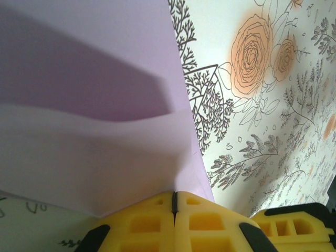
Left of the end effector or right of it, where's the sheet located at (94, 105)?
Left
